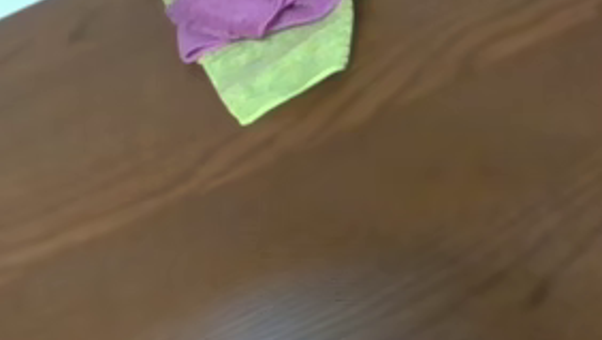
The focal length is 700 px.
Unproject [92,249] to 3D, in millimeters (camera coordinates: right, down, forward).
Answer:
(-152, 58, 491)

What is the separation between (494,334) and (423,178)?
117 millimetres

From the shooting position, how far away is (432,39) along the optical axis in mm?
561

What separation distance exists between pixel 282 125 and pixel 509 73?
0.166 metres

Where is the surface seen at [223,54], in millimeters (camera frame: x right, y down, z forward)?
(-67, -97, 584)

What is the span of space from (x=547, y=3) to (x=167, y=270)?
1.158ft

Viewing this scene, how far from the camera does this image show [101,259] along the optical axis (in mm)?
483

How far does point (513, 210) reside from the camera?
45.1 centimetres

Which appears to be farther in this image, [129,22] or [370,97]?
[129,22]

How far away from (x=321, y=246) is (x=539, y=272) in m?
0.129

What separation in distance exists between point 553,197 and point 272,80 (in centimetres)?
22.1

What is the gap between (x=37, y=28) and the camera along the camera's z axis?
687 millimetres

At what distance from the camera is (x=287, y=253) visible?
46.0cm

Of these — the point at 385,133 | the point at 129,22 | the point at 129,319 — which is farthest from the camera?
the point at 129,22

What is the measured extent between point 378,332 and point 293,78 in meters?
0.217

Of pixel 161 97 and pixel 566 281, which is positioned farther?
pixel 161 97

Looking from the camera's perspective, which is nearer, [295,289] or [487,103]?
[295,289]

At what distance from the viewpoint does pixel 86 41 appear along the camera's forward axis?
655mm

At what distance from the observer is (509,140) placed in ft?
1.595

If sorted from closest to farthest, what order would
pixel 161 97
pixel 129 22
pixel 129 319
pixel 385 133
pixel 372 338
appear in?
pixel 372 338
pixel 129 319
pixel 385 133
pixel 161 97
pixel 129 22

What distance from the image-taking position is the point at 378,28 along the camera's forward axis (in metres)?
0.580

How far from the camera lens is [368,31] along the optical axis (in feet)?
1.906

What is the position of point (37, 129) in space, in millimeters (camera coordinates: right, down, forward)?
(-233, -36, 588)
